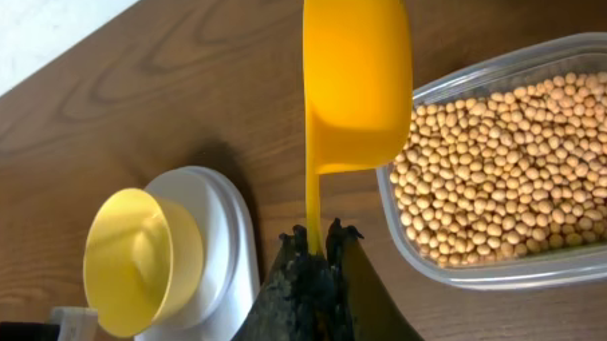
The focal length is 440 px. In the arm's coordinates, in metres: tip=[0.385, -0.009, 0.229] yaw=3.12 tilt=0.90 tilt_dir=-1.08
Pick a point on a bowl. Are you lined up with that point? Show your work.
Bowl: at (144, 241)
Spot straight below the gripper: (473, 267)
Offset right in the image ≈ -0.304 m
Offset up in the image ≈ 0.018 m
Image right, in the arm's axes = (cos(yaw), sin(yaw)) = (cos(3.12), sin(3.12)) = (-1.000, 0.022)
Image up, in the arm's axes = (-sin(yaw), cos(yaw)) = (-0.022, -1.000)
Move = offset right × image right + offset up × image up = -0.304 × (-1.000, 0.022) + 0.018 × (-0.022, -1.000) = (0.304, -0.025) m
New position = tip + move = (0.385, -0.009) + (0.304, -0.025) = (0.689, -0.034) m
Distance to move = √(0.304² + (-0.025)²) = 0.305 m
Lined up (within 0.02 m)? 0.305 ≥ 0.02, so no
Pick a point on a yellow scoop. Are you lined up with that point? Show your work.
Yellow scoop: at (358, 82)
Spot straight below the gripper: (473, 267)
Offset right in the image ≈ 0.014 m, ignoring height (the point only appears left of the landing spot because of the viewpoint)
Offset up in the image ≈ 0.042 m
Image right, in the arm's axes = (cos(yaw), sin(yaw)) = (cos(3.12), sin(3.12)) = (-1.000, 0.022)
Image up, in the arm's axes = (-sin(yaw), cos(yaw)) = (-0.022, -1.000)
Move = offset right × image right + offset up × image up = 0.014 × (-1.000, 0.022) + 0.042 × (-0.022, -1.000) = (-0.015, -0.042) m
New position = tip + move = (0.385, -0.009) + (-0.015, -0.042) = (0.370, -0.051) m
Distance to move = √((-0.015)² + (-0.042)²) = 0.045 m
Lined up (within 0.02 m)? 0.045 ≥ 0.02, so no
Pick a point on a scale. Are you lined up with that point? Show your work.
Scale: at (194, 334)
Spot straight below the gripper: (473, 267)
Offset right in the image ≈ -0.253 m
Offset up in the image ≈ -0.060 m
Image right, in the arm's axes = (cos(yaw), sin(yaw)) = (cos(3.12), sin(3.12)) = (-1.000, 0.022)
Image up, in the arm's axes = (-sin(yaw), cos(yaw)) = (-0.022, -1.000)
Move = offset right × image right + offset up × image up = -0.253 × (-1.000, 0.022) + (-0.060) × (-0.022, -1.000) = (0.254, 0.054) m
New position = tip + move = (0.385, -0.009) + (0.254, 0.054) = (0.639, 0.045) m
Distance to move = √(0.254² + 0.054²) = 0.260 m
Lined up (within 0.02 m)? 0.260 ≥ 0.02, so no
